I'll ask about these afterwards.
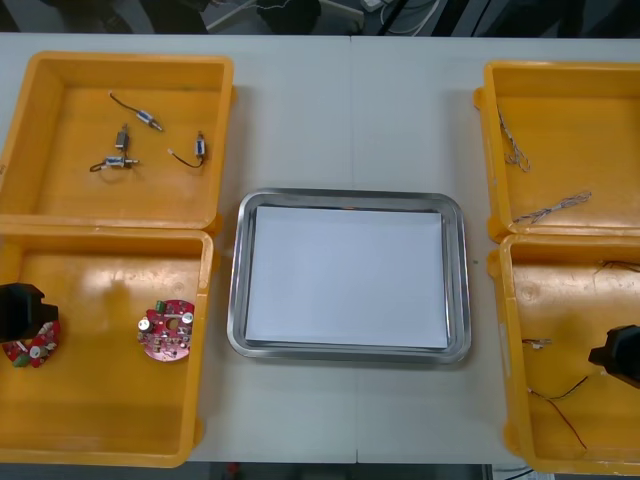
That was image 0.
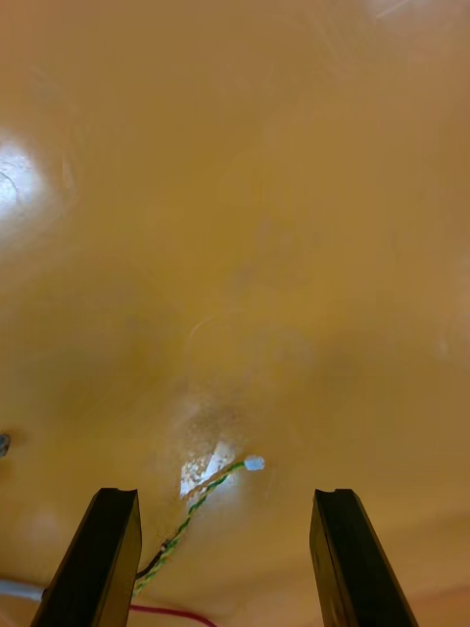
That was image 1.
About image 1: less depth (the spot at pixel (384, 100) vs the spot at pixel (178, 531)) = spot at pixel (384, 100)
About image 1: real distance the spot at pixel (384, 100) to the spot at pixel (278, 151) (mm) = 27
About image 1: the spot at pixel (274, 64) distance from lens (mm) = 90
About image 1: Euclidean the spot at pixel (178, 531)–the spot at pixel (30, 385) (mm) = 78
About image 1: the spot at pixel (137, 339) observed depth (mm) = 117
